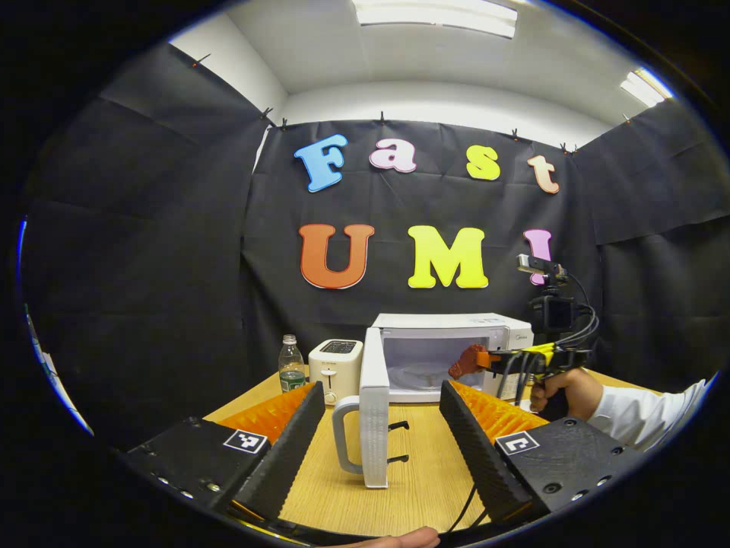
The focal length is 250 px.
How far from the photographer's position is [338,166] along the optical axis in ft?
3.356

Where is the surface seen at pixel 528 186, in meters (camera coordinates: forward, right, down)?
(0.933, 0.795, -0.502)

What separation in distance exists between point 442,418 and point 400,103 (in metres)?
1.695

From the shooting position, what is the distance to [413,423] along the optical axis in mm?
421

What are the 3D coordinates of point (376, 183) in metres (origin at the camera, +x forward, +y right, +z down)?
(1.011, 0.042, -0.455)

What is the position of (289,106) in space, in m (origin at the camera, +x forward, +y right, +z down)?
(1.165, -0.530, -1.235)

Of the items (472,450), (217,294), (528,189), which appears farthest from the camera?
(528,189)

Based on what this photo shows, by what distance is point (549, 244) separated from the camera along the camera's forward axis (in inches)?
35.14

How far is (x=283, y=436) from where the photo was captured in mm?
80

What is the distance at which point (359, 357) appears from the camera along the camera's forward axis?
0.563 m

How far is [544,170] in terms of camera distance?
0.940 metres

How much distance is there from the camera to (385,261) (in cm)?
96.3

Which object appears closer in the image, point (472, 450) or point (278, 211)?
point (472, 450)

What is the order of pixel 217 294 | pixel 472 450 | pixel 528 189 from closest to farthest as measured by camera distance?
pixel 472 450, pixel 217 294, pixel 528 189

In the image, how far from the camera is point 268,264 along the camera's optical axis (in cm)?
94.1

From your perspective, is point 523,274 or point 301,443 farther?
point 523,274

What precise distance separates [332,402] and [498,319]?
503mm

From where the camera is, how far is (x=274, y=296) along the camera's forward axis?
0.931 metres

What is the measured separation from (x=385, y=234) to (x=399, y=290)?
263 millimetres

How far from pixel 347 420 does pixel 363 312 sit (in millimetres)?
528

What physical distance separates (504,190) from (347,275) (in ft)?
2.829

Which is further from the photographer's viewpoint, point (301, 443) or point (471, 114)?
point (471, 114)

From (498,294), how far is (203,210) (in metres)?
1.231
